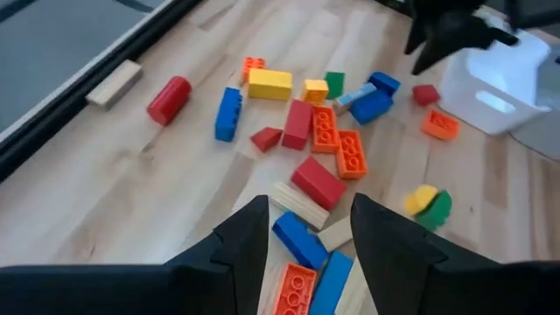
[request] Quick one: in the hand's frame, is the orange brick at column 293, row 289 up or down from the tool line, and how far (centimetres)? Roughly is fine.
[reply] down 17
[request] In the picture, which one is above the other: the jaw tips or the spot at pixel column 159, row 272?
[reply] the jaw tips
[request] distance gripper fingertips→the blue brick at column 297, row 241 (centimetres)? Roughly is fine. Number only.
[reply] 20
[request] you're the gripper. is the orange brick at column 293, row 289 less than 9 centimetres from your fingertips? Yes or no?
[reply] no
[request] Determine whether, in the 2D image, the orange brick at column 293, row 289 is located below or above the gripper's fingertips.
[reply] below
